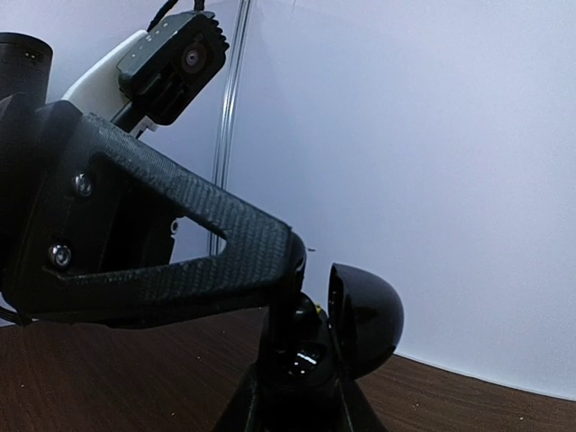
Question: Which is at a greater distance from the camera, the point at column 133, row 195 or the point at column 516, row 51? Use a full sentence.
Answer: Ranking the point at column 133, row 195 and the point at column 516, row 51 by depth, the farther comes out as the point at column 516, row 51.

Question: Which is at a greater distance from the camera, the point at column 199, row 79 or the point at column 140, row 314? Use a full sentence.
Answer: Ranking the point at column 199, row 79 and the point at column 140, row 314 by depth, the farther comes out as the point at column 199, row 79.

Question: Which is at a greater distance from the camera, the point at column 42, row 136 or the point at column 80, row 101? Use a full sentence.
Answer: Ranking the point at column 42, row 136 and the point at column 80, row 101 by depth, the farther comes out as the point at column 80, row 101.

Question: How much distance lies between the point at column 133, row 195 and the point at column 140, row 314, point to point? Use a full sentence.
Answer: Taking depth into account, the point at column 133, row 195 and the point at column 140, row 314 are 5.1 cm apart.

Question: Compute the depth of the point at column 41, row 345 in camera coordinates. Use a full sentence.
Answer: Seen from the camera, the point at column 41, row 345 lies at a depth of 38.6 cm.

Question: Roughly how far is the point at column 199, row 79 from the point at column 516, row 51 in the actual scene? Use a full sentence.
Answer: In the real scene, the point at column 199, row 79 and the point at column 516, row 51 are separated by 63.5 cm, point to point.

